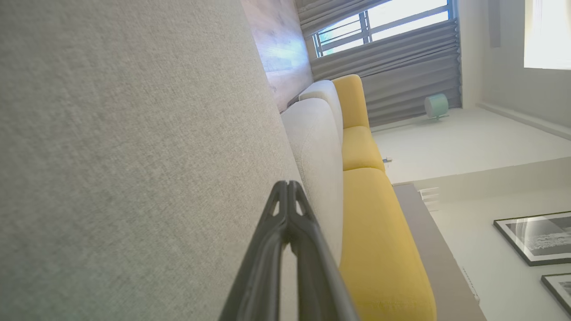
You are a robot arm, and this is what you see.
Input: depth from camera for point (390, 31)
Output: Roughly 306.2 cm from the viewpoint.
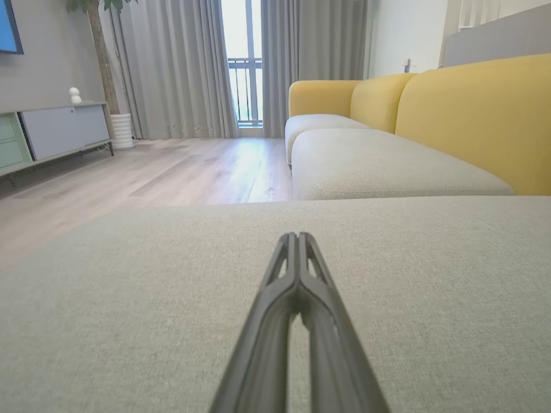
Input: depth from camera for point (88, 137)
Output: Roughly 245.6 cm from the viewpoint.
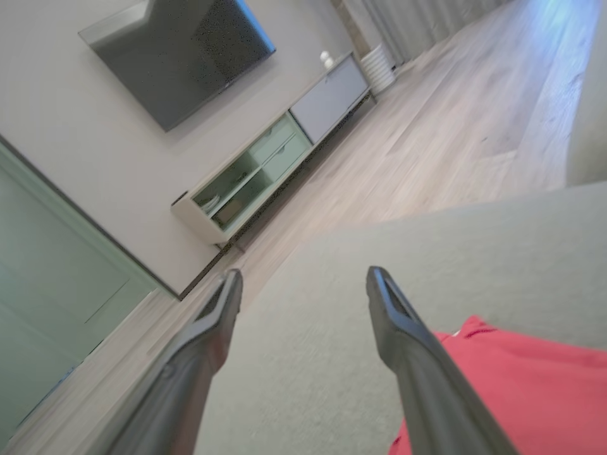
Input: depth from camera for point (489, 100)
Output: Roughly 145.7 cm from the viewpoint.
